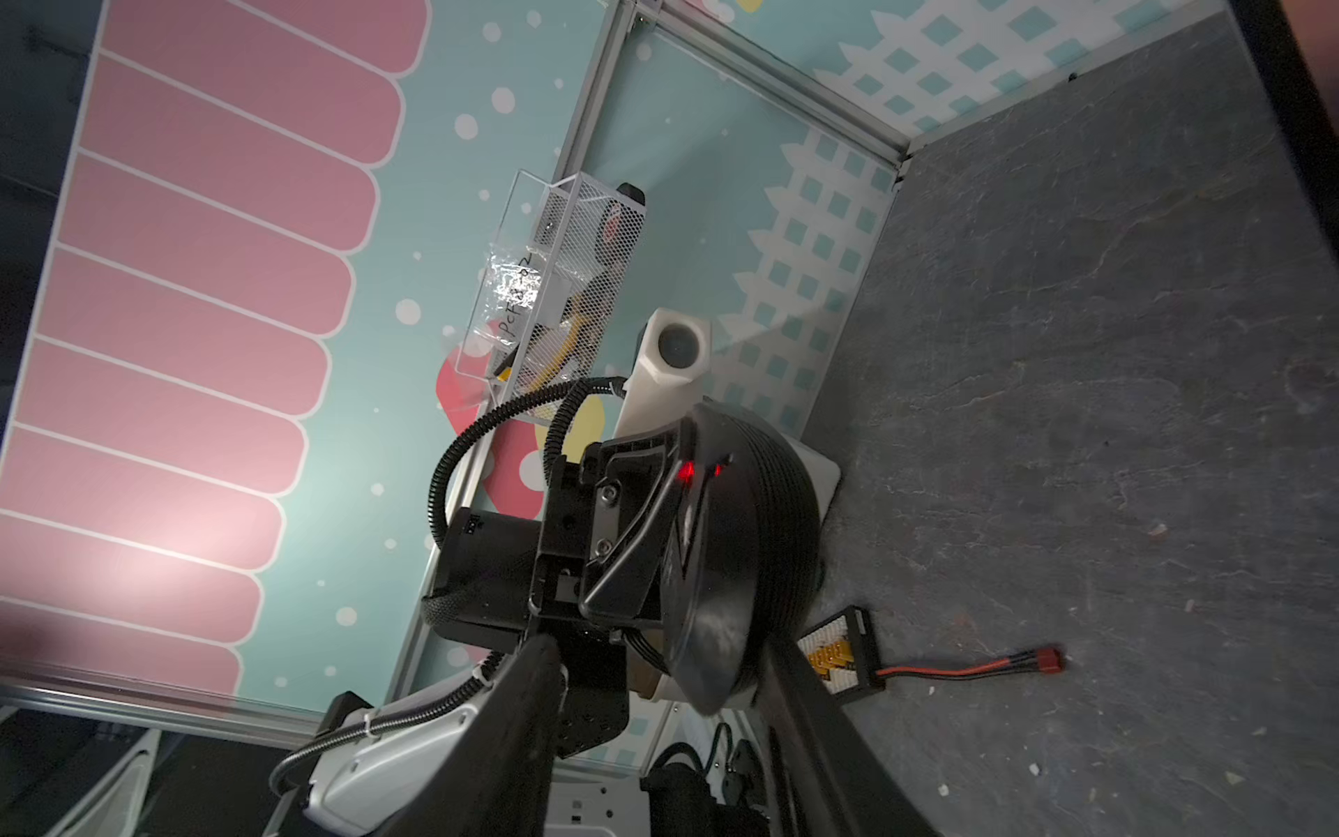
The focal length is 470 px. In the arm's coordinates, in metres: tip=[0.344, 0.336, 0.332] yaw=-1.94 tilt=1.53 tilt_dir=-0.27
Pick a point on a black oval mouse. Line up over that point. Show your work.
Black oval mouse: pixel (725, 522)
Where the gripper would land: (703, 684)
Error right in the picture: about 0.024 m
Error up in the picture: about 0.019 m
Picture right, in the arm's axes = (cos(yaw), sin(yaw)) = (cos(-1.94), sin(-1.94)) = (-0.361, -0.933)
Picture up, in the arm's axes = (-sin(yaw), cos(yaw)) = (0.933, -0.361)
Move = error right * picture right + error up * picture up = 0.024 * (-0.361, -0.933) + 0.019 * (0.933, -0.361) = (0.009, -0.029) m
Target = tip + move = (0.344, 0.336) + (0.009, -0.029) = (0.353, 0.307) m
Length of the move = sqrt(0.009^2 + (-0.029)^2) = 0.030 m
Lined up to begin with (within 0.02 m)? 0.030 >= 0.02, so no
